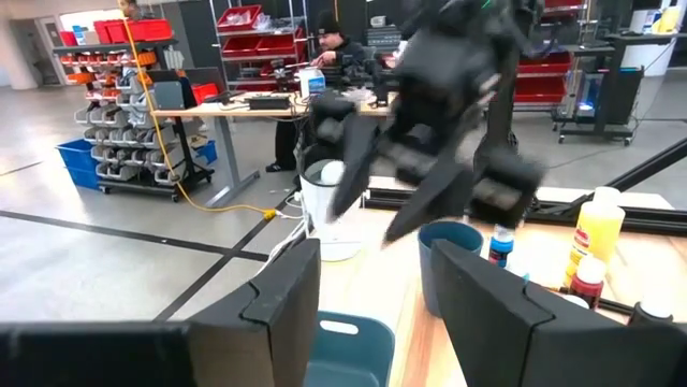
Prompt: In a swap of the dark blue cup and the white cap located at (590, 274), is the dark blue cup's trip across the image toward the right or left?
Response: Right

Prompt: If someone looked at this image through the back of the sheet, on which side of the dark blue cup would they see the white cap located at (590, 274), right or left?
Response: Left

